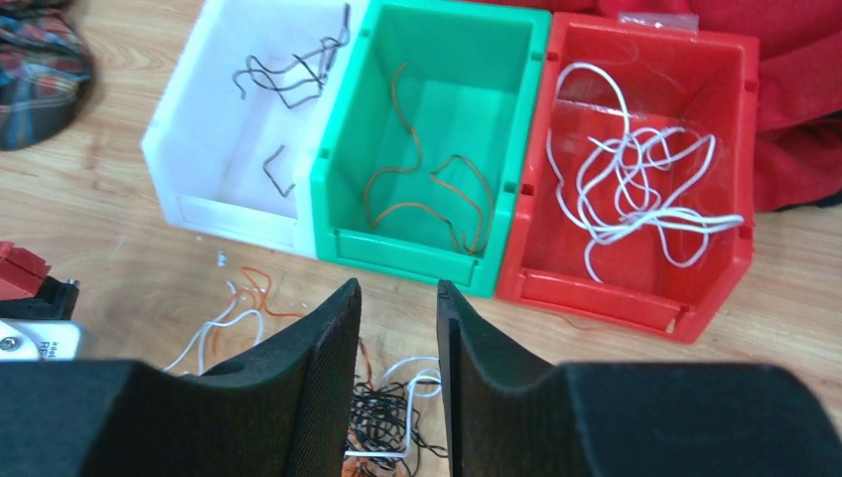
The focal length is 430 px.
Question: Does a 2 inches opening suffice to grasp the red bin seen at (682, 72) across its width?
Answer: No.

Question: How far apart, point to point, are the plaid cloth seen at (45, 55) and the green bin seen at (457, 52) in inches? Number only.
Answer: 14.7

